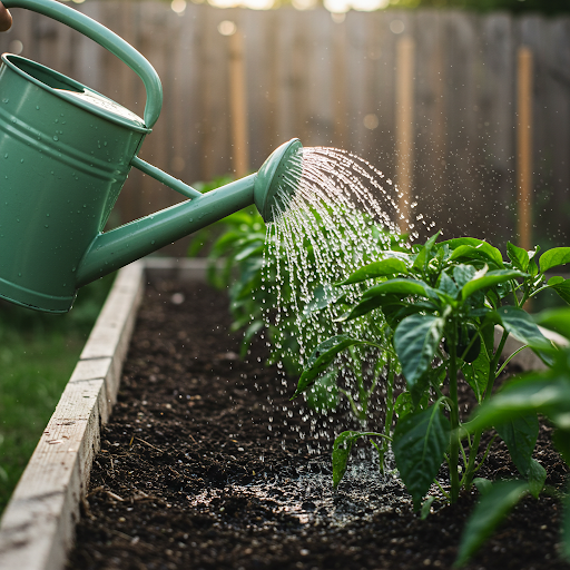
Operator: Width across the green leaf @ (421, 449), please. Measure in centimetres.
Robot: Around 6.1 cm.
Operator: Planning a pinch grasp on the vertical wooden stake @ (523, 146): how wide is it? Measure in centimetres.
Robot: Around 4.7 cm.
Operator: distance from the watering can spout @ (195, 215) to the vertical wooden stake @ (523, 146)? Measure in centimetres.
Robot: Around 227.8 cm.
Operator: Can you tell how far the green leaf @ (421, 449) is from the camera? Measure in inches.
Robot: Around 43.6 in.
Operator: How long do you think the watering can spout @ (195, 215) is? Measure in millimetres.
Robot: Around 333 mm.
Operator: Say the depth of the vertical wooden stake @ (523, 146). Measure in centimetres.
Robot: Around 333.8 cm.
